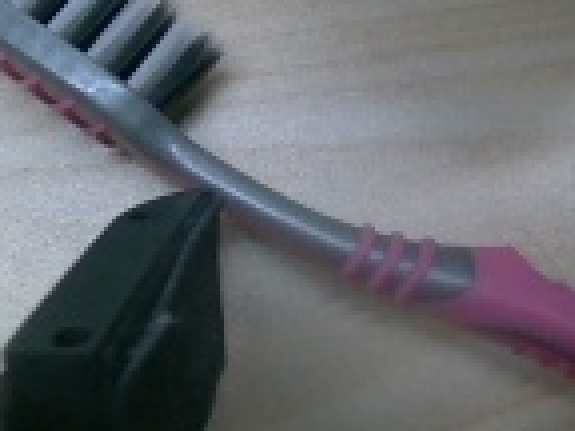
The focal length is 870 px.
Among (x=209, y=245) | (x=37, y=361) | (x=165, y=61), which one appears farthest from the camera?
(x=165, y=61)

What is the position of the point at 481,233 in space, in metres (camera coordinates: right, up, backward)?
(0.026, -0.002, -0.112)

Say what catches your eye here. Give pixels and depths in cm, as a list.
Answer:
- toothbrush (417,265): 10.4 cm

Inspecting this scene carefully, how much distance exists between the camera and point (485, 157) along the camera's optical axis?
0.372 ft

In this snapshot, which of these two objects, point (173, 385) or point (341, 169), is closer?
point (173, 385)

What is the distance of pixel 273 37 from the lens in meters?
0.115

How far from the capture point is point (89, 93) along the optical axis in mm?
108

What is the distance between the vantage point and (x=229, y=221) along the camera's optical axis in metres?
0.112

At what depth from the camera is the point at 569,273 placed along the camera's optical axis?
0.366 ft

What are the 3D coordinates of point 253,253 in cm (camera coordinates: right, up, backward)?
(-0.4, -0.5, -11.2)

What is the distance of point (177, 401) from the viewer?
0.080 m

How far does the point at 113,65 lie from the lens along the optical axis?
4.35 inches

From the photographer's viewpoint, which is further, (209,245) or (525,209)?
(525,209)

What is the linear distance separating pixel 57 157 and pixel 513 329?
0.199 ft

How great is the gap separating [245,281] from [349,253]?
14 mm

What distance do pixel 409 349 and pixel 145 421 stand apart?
0.047m

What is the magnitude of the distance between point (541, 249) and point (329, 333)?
0.098 feet

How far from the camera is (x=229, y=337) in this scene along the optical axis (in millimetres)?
110
